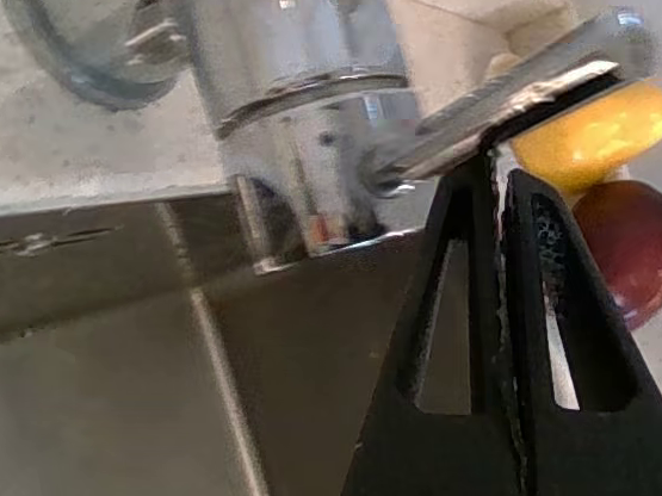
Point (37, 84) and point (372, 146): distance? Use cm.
about 9.2 centimeters
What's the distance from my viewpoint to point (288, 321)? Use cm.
about 51.6 centimeters
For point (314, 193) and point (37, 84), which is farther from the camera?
point (37, 84)
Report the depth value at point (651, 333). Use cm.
about 50.9 centimeters
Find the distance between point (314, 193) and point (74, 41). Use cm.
about 8.7 centimeters
